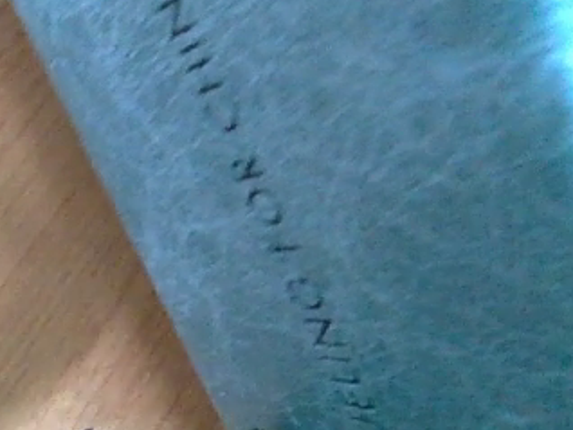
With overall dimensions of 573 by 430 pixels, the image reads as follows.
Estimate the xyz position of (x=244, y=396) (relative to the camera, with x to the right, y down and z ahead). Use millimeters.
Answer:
(-6, 25, 99)

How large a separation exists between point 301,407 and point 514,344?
3.4 cm

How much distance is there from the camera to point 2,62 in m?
0.105

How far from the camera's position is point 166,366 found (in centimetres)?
12.1

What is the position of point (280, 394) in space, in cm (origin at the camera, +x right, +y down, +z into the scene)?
(-0.1, 2.3, 9.0)

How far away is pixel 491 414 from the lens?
0.217ft

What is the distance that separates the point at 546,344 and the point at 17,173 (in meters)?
0.079

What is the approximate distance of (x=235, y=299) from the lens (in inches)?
3.39

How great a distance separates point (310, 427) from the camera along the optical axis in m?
0.088

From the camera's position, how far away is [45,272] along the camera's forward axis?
108 millimetres

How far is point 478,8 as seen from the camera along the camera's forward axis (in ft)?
0.161

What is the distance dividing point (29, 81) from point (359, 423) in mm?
71

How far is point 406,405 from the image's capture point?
0.240 ft

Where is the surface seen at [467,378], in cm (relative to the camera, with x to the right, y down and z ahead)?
(1.6, 1.5, 6.6)

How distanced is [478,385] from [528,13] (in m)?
0.033

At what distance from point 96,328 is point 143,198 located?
34 millimetres

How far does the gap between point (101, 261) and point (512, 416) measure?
0.071 meters

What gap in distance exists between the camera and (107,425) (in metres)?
0.113
